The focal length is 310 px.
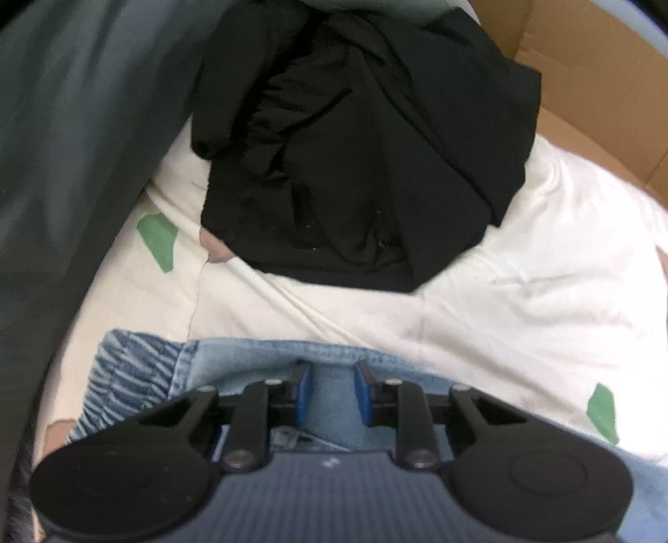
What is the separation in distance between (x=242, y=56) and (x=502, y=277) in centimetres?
23.2

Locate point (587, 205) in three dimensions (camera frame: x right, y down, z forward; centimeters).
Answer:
(26.0, -8.3, 22.3)

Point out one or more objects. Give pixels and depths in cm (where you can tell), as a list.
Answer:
- blurred dark grey fabric [75, 146]
- denim [129, 376]
- crumpled black garment [367, 167]: 17.5 cm
- cream bed sheet [522, 300]: 18.5 cm
- brown cardboard box [592, 84]

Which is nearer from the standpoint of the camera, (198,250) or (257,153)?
(257,153)

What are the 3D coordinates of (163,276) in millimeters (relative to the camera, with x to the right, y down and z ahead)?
(-121, -7, 196)

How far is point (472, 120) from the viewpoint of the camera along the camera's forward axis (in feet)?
0.555

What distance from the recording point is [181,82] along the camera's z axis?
6.42 inches

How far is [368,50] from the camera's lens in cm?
16.0

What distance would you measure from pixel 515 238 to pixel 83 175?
312 millimetres

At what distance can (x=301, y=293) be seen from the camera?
18.6cm

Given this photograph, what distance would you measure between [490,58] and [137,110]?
25.2cm

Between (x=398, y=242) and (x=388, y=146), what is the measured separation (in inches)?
2.33

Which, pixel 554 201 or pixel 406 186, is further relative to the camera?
pixel 554 201

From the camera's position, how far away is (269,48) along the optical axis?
0.506 ft

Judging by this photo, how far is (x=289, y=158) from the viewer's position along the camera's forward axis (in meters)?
0.173

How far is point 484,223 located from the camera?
0.600 ft

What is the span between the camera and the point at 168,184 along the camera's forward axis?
203 millimetres
